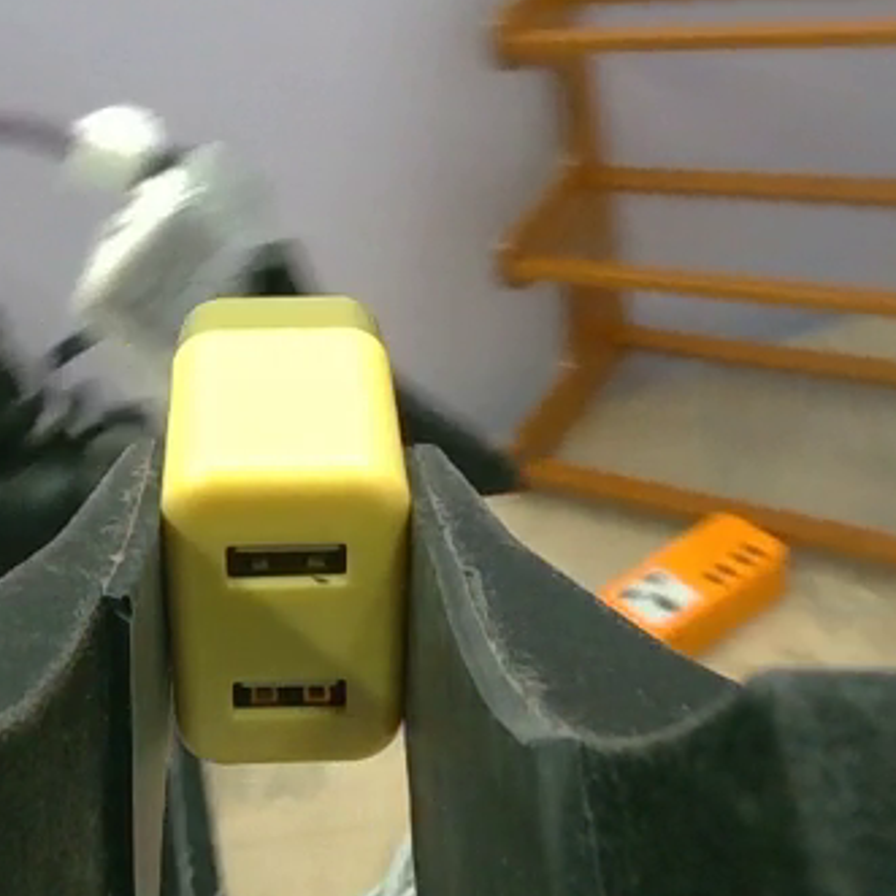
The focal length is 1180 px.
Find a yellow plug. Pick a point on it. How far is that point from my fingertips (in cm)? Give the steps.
Where the fingertips would meet: at (290, 464), depth ≈ 15.0 cm
Yellow plug: at (282, 529), depth ≈ 11.7 cm
Forward = object depth - fingertip depth = 11.7 - 15.0 = -3.3 cm
Right of the fingertips ≈ 0.0 cm
Down from the fingertips ≈ 0.3 cm
Distance = √(forward² + right² + down²) = √((-3.3)² + 0.0² + 0.3²) = 3.3 cm
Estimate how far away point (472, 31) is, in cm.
78.6
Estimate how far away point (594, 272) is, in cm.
78.6
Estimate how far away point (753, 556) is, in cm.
65.6
